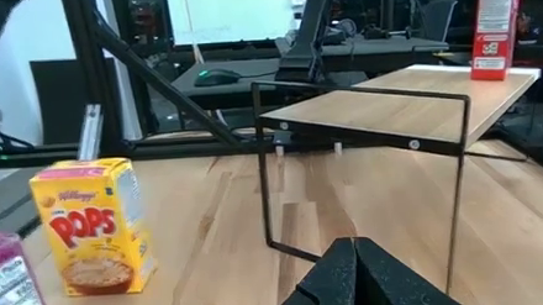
* **lateral correction for the yellow box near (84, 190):** left
* **depth reading for the yellow box:** 0.339 metres
